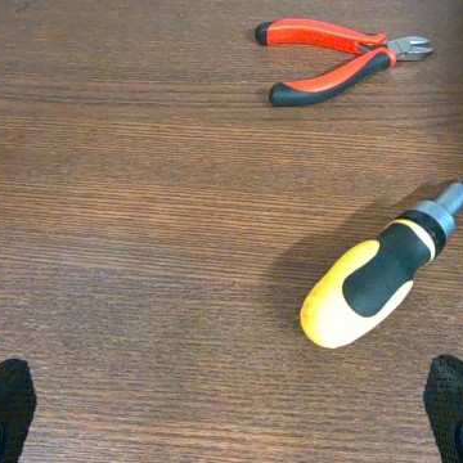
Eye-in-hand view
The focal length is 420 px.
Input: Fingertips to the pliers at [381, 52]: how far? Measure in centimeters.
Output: I'd put it at 23.1 cm.
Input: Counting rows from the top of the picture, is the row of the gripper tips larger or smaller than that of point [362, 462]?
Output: The row number is smaller for the gripper tips.
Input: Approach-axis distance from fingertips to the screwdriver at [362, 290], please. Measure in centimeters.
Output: 6.6 cm or so.
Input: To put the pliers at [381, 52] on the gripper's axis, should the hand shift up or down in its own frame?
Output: To aim directly at the pliers at [381, 52], the end effector must shift, in its own frame, up.
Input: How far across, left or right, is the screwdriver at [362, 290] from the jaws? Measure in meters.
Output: Roughly 0.051 m to the right for the screwdriver at [362, 290].
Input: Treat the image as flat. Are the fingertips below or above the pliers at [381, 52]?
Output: The fingertips appear below the pliers at [381, 52] in the image.
